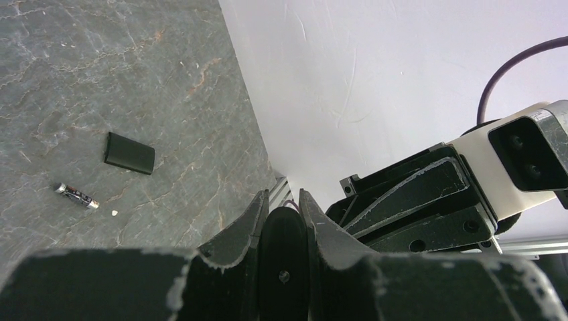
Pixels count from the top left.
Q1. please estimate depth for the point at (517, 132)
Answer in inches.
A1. Maybe 6.3 inches.

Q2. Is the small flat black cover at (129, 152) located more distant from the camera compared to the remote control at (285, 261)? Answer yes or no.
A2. yes

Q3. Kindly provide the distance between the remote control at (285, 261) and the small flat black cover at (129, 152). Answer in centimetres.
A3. Around 34.0 centimetres, point to point.

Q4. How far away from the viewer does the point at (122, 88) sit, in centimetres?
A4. Approximately 37.5 centimetres.

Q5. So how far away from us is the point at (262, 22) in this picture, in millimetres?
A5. The camera is 722 millimetres from the point at (262, 22).

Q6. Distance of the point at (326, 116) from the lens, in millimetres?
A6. 758 millimetres, roughly.

